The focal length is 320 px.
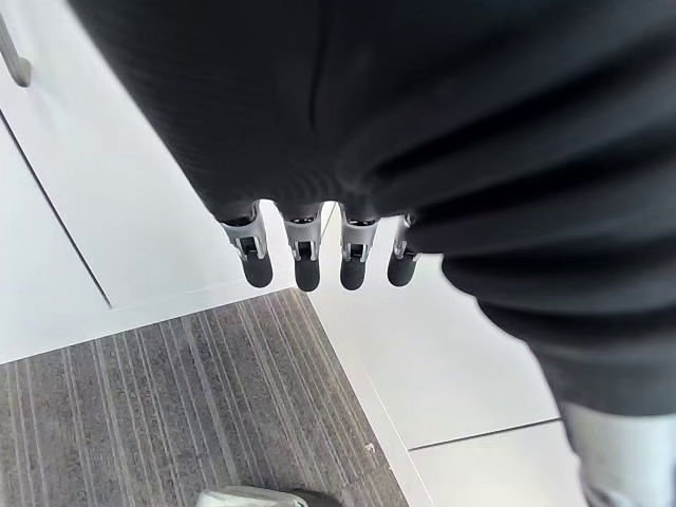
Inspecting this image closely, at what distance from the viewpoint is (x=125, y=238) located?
42.6 centimetres

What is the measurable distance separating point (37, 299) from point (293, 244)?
498 mm

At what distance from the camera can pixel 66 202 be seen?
0.33 metres

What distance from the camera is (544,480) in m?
0.35

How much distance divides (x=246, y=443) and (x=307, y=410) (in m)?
0.12

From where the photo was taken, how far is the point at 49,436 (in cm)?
50.4

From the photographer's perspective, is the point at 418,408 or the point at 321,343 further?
the point at 321,343

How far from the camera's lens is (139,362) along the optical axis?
0.59 m

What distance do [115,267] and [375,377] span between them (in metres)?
0.47

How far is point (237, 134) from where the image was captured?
6.3 centimetres

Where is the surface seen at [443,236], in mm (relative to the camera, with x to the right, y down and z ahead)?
(22, -5, 71)

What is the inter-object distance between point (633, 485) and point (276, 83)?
0.319 ft

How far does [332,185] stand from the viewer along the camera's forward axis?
0.252 ft

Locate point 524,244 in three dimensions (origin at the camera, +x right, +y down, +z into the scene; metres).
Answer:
(0.034, -0.003, 0.060)

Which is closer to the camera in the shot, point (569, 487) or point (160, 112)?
point (160, 112)

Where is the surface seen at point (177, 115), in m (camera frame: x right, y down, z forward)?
(-0.031, -0.027, 0.061)

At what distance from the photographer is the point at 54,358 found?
558 mm

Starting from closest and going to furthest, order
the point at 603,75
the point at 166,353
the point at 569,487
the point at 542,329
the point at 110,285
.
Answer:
the point at 603,75
the point at 542,329
the point at 569,487
the point at 110,285
the point at 166,353

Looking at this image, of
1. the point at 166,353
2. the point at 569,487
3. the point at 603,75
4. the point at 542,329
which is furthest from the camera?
the point at 166,353

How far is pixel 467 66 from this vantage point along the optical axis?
0.04 meters

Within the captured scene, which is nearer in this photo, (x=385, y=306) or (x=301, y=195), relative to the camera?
(x=301, y=195)

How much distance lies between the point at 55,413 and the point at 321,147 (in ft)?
2.32

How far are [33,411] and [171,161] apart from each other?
49.8 cm
